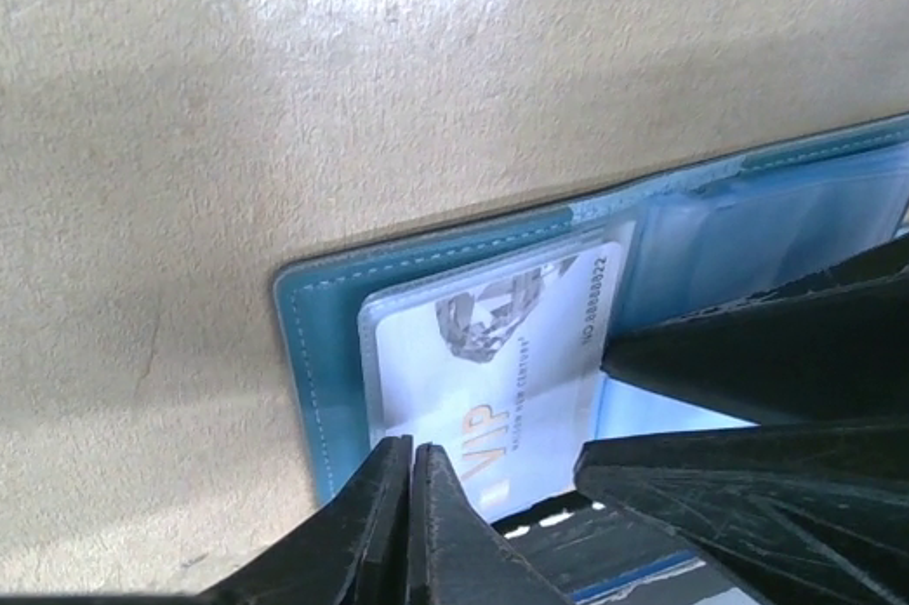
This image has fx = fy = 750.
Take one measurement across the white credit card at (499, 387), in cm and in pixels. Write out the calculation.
Physical size ≈ 5.7 cm
Opposite edges: (373, 423), (600, 359)
Size in pixels = √((600 − 373)² + (423 − 359)²) = 236 px
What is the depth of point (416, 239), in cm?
14.0
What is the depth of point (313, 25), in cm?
10.7
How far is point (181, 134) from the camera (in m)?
0.110
